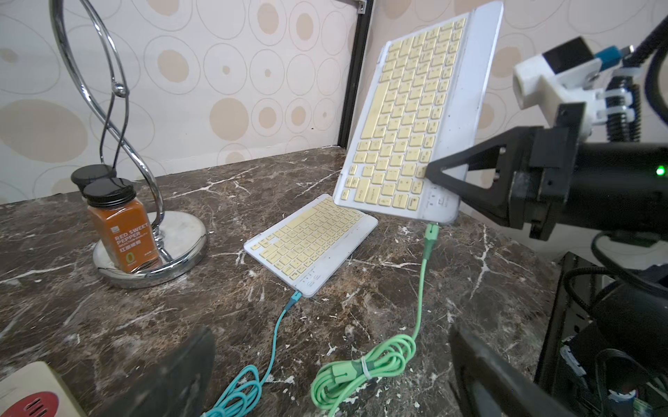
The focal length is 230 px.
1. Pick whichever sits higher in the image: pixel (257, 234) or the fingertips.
Pixel (257, 234).
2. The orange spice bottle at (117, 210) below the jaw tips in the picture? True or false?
False.
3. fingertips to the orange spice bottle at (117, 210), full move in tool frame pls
242 millimeters to the left, 33 millimeters down, 172 millimeters forward.
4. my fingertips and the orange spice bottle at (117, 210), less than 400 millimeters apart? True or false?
True.
